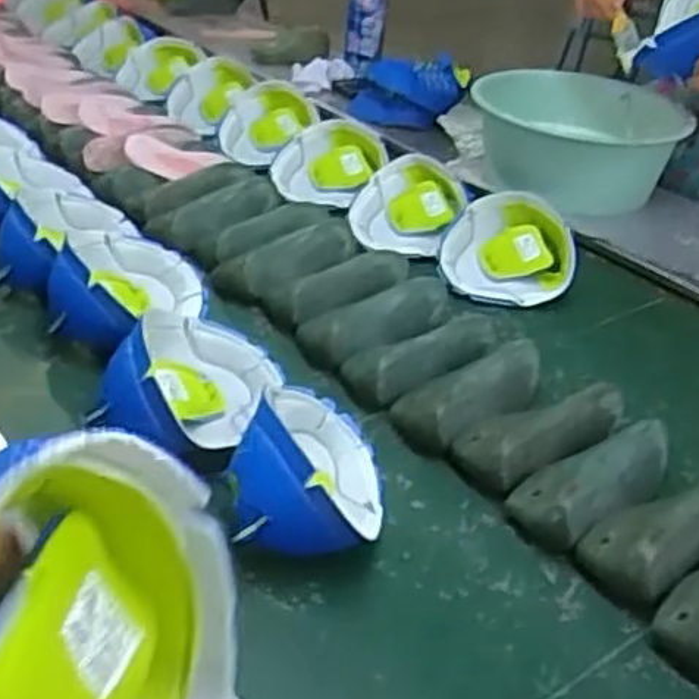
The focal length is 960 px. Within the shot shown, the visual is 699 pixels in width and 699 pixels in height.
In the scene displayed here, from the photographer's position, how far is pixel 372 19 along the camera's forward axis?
5.913 ft

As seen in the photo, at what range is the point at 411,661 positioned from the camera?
665 mm

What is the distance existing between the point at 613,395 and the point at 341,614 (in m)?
0.35

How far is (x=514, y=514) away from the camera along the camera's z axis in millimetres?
805

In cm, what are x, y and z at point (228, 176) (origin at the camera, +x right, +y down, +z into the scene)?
(-15.5, -22.2, 123.2)

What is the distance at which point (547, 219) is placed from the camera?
1.18 metres

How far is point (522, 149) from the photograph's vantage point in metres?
1.38

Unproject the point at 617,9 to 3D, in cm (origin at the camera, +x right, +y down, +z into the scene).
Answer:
(37.8, -47.9, 132.6)

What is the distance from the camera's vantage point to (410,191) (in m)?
1.25

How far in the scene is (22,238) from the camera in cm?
99.8

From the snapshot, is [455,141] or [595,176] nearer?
[595,176]

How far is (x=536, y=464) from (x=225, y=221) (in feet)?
1.70

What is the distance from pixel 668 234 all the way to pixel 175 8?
1.29 meters

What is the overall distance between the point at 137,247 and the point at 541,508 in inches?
19.78

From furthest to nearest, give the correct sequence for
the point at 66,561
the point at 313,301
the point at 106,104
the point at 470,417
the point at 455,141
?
1. the point at 455,141
2. the point at 106,104
3. the point at 313,301
4. the point at 470,417
5. the point at 66,561

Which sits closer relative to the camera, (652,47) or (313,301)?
(313,301)

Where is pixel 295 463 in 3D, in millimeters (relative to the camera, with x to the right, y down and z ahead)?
(-39, 82, 701)

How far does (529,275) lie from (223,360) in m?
0.42

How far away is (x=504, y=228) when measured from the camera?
1.18 m

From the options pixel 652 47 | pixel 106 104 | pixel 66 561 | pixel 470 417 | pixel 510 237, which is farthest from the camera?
pixel 106 104

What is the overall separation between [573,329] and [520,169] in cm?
38.0

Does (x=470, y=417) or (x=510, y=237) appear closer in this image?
(x=470, y=417)

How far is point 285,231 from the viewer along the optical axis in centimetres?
111.3
